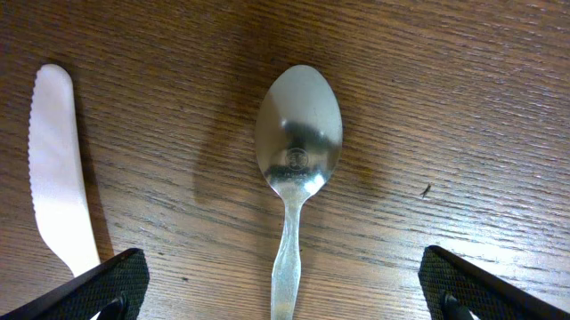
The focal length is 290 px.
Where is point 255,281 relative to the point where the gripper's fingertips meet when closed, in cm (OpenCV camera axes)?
(-1.3, 1.9, 3.1)

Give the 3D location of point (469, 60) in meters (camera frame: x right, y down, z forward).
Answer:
(0.058, -0.032, 0.091)

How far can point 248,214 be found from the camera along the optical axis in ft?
0.374

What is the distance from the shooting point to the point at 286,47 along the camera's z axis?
0.091 metres

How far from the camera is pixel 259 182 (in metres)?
0.109

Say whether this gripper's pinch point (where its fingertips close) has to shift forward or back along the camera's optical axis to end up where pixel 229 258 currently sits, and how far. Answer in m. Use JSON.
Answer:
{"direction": "forward", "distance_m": 0.027}

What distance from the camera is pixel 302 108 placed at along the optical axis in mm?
92

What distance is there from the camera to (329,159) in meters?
0.096

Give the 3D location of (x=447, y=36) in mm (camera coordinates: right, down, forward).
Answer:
(50, -39, 89)

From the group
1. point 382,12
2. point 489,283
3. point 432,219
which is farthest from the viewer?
point 432,219

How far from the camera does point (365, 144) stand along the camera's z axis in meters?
0.102

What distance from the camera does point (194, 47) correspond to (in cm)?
9.2

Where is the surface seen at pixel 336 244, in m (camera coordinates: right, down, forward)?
(0.020, 0.034, 0.118)

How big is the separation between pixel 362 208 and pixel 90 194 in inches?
4.20

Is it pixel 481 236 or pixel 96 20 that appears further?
pixel 481 236

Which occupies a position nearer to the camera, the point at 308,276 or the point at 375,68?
the point at 375,68

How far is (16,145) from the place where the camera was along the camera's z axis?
10.7 centimetres

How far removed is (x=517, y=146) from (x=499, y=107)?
17 millimetres

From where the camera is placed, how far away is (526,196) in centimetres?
10.7

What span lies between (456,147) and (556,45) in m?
0.041

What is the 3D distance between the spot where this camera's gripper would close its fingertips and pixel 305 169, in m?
0.032

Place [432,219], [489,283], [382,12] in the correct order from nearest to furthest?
[489,283], [382,12], [432,219]

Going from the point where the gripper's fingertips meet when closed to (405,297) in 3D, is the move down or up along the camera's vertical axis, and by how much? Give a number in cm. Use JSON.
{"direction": "down", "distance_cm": 2.7}

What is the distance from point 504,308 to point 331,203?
0.197 feet

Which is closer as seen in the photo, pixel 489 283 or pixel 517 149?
pixel 489 283
